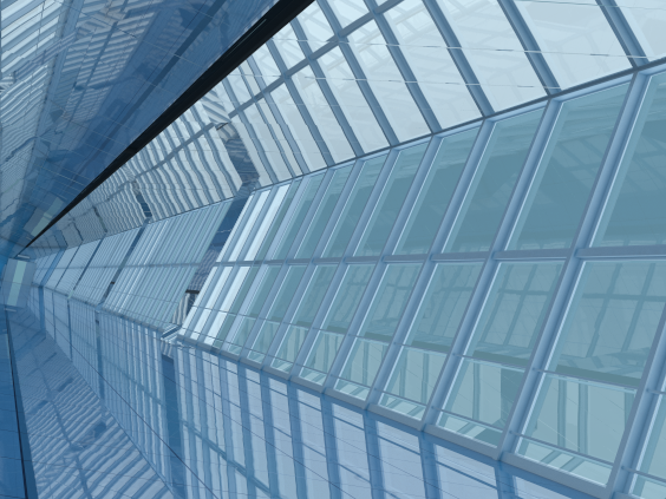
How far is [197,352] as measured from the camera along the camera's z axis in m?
23.2

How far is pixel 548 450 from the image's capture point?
3750 centimetres

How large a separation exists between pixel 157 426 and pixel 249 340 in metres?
14.5

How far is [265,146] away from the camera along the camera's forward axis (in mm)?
19141

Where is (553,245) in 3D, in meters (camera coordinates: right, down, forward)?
(8.08, -0.27, 38.50)

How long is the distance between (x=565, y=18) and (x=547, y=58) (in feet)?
6.32

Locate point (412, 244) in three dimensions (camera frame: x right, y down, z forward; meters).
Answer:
(2.71, -0.26, 35.46)

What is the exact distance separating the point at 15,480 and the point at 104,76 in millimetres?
9735

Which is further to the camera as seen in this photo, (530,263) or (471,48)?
(530,263)

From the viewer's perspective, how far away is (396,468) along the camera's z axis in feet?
28.3

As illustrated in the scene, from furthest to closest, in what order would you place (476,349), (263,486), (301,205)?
1. (301,205)
2. (476,349)
3. (263,486)

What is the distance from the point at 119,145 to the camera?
19.5 meters

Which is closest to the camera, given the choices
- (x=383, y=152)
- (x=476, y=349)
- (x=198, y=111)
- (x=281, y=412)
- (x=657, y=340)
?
(x=657, y=340)

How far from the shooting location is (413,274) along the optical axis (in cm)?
3483

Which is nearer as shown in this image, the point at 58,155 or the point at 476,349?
the point at 58,155

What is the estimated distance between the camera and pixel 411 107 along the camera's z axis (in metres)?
14.6

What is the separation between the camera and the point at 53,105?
1786 centimetres

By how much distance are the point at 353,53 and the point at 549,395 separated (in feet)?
93.6

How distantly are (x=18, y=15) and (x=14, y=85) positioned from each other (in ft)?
17.0

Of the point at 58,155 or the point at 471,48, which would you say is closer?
the point at 471,48

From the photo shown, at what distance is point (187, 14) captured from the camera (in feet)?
32.3

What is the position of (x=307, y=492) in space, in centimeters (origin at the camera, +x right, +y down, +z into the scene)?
(-16, 138, 651)

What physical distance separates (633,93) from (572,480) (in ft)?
14.8
